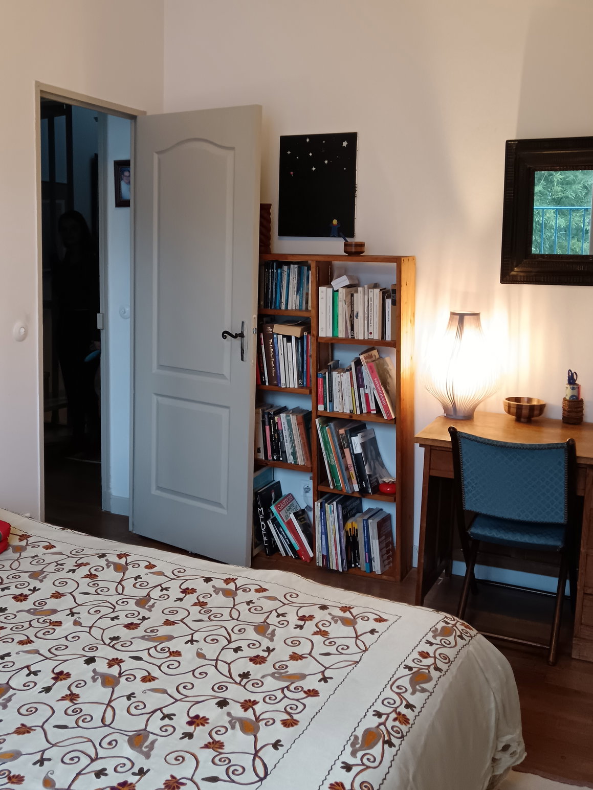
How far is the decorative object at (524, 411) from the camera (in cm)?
355.5
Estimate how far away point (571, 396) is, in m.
3.477
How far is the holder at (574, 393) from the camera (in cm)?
352.1
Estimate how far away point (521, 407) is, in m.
3.513
